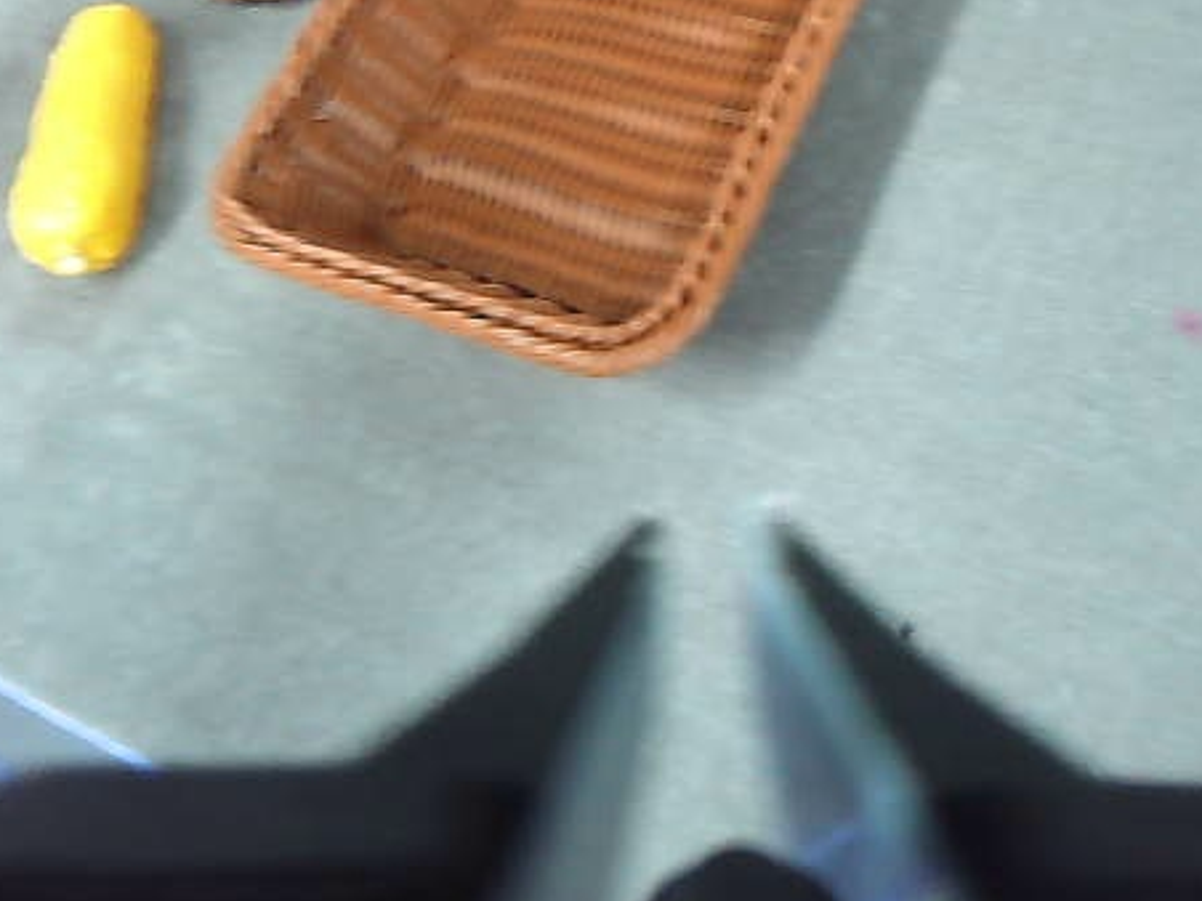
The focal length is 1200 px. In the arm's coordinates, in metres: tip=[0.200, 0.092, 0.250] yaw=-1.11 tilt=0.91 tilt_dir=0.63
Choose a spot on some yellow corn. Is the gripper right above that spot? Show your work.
Yellow corn: pixel (83, 134)
Going straight down, the gripper lands at: (895, 823)
Gap right in the picture ≈ -0.300 m
Gap up in the picture ≈ 0.253 m
Picture right, in the arm's axes = (cos(yaw), sin(yaw)) = (cos(-1.11), sin(-1.11)) = (0.445, -0.896)
Picture up, in the arm's axes = (-sin(yaw), cos(yaw)) = (0.896, 0.445)
Move = gap right × picture right + gap up × picture up = -0.300 × (0.445, -0.896) + 0.253 × (0.896, 0.445) = (0.093, 0.381) m
Goal = tip + move = (0.200, 0.092) + (0.093, 0.381) = (0.293, 0.473) m
Distance to move = √(0.093² + 0.381²) = 0.392 m
Lined up (within 0.02 m)? 0.392 ≥ 0.02, so no
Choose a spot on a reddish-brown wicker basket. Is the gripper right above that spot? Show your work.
Reddish-brown wicker basket: pixel (602, 19)
Going straight down, the gripper lands at: (895, 823)
Gap right in the picture ≈ -0.095 m
Gap up in the picture ≈ 0.295 m
Picture right, in the arm's axes = (cos(yaw), sin(yaw)) = (cos(-1.11), sin(-1.11)) = (0.445, -0.896)
Picture up, in the arm's axes = (-sin(yaw), cos(yaw)) = (0.896, 0.445)
Move = gap right × picture right + gap up × picture up = -0.095 × (0.445, -0.896) + 0.295 × (0.896, 0.445) = (0.222, 0.216) m
Goal = tip + move = (0.200, 0.092) + (0.222, 0.216) = (0.422, 0.308) m
Distance to move = √(0.222² + 0.216²) = 0.310 m
Lined up (within 0.02 m)? 0.310 ≥ 0.02, so no
